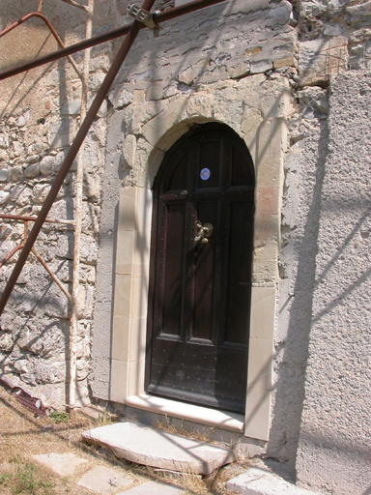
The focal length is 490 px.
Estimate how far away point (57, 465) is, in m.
3.215
